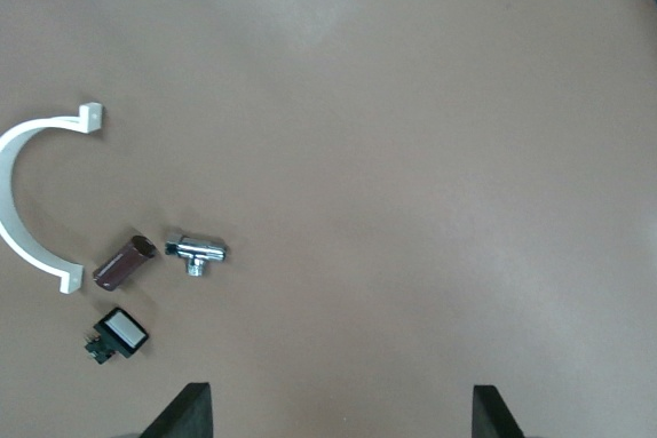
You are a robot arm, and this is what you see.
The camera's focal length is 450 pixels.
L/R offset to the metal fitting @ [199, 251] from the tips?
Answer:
6.5 inches left
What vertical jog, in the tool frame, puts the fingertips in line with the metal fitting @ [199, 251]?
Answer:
1.1 inches up
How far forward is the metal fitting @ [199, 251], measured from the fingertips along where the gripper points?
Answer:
approximately 11.6 inches
